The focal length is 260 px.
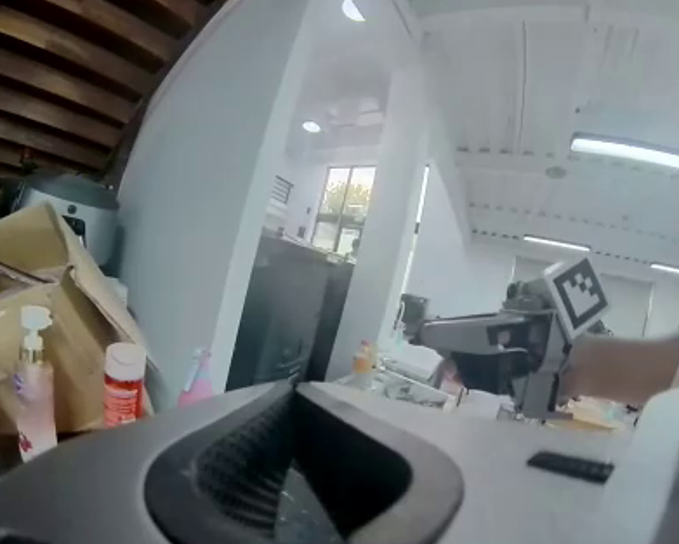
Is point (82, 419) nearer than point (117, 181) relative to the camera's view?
Yes

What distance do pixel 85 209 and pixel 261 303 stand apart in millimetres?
972

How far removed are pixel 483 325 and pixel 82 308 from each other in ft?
1.636

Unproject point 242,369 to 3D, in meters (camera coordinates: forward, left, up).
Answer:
(1.044, 0.408, -0.428)

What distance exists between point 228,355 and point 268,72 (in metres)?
1.083

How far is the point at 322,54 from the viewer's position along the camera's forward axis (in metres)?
1.517

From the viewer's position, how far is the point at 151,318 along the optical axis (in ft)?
3.423

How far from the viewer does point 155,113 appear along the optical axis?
1.593 m

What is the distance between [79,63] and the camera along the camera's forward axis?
2.512 ft

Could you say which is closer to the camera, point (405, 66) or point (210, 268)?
point (210, 268)

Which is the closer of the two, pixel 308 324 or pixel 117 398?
pixel 117 398

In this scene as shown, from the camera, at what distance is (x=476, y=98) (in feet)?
6.502

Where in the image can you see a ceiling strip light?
[634, 155]

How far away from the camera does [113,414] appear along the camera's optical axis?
27.1cm

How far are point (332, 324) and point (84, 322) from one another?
1386mm

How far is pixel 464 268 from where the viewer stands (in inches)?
204.56

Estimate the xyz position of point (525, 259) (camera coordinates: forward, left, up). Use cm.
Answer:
(463.2, -357.3, 19.1)

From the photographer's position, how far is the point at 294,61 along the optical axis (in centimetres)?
80.1
